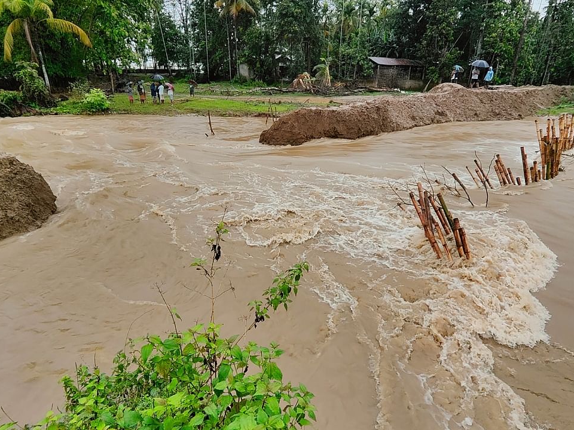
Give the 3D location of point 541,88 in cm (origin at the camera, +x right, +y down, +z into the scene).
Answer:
(1369, -684, 1777)

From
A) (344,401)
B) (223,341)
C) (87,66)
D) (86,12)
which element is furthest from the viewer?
(87,66)

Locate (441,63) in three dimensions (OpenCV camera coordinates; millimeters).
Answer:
(12663, -12465, 27142)

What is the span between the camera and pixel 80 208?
584cm

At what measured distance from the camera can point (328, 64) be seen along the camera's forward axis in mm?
30193

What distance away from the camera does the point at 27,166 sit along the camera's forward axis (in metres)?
5.32

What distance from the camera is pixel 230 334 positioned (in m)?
2.98

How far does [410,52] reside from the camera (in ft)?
97.5

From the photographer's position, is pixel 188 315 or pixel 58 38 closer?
pixel 188 315

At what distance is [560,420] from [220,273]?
10.4ft

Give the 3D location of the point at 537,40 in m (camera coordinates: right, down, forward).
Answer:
(20.19, -14.06, 26.65)

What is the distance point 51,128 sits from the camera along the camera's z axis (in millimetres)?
13188

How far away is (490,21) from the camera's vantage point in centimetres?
2415

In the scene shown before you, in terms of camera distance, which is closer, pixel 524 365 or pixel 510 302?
pixel 524 365

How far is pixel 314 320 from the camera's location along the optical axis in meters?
3.18

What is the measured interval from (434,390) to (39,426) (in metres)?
2.37

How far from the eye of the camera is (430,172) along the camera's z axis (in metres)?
7.75

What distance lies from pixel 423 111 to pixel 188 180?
32.9 ft

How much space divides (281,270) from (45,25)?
951 inches

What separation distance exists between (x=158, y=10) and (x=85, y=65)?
14.0 metres

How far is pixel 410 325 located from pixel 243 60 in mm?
33614

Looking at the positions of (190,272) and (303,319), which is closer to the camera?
(303,319)

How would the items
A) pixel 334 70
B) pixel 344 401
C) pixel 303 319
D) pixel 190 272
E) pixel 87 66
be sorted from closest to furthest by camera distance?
pixel 344 401 → pixel 303 319 → pixel 190 272 → pixel 87 66 → pixel 334 70
